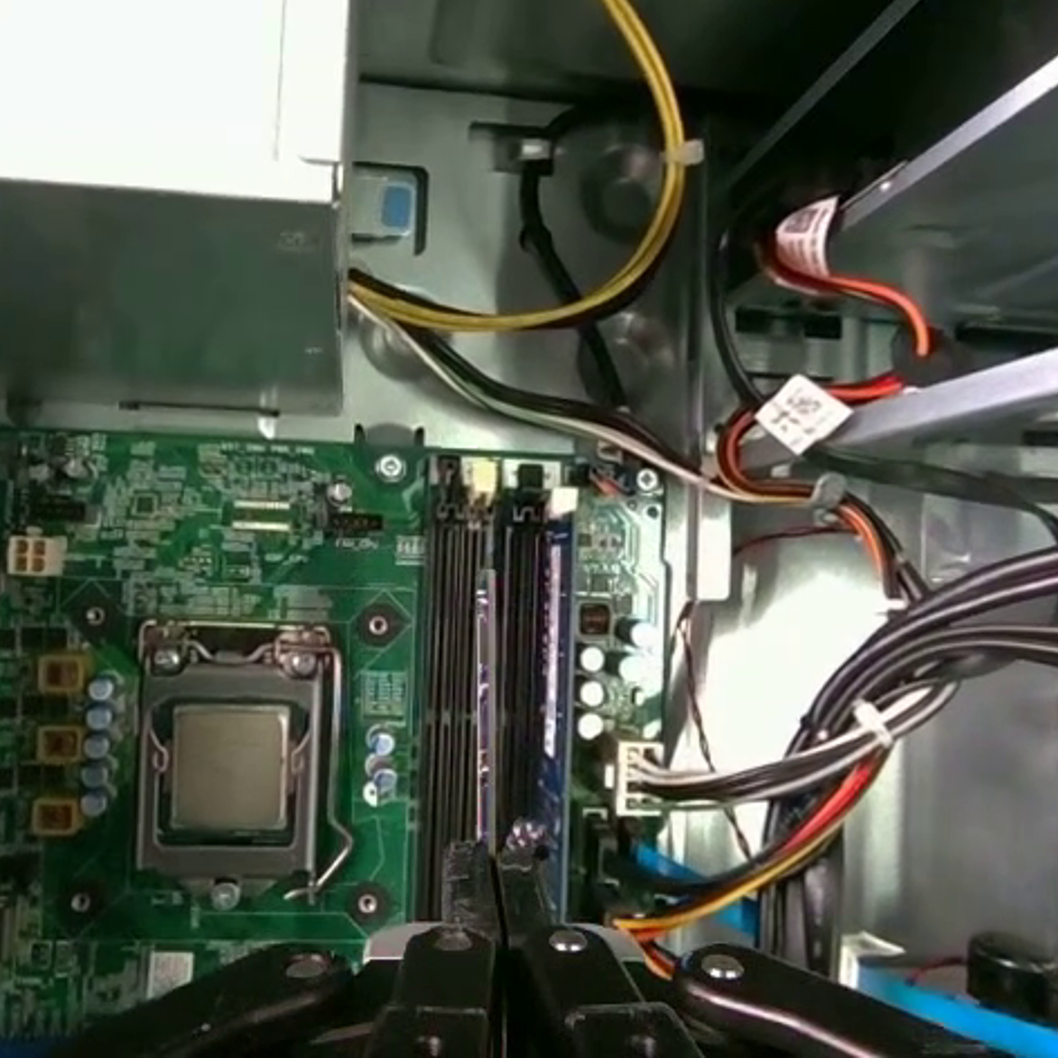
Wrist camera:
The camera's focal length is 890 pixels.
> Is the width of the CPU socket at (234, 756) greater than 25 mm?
Yes
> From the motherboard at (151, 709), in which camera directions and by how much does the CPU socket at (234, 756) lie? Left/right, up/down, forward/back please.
21 mm to the right / 13 mm down / 1 mm forward
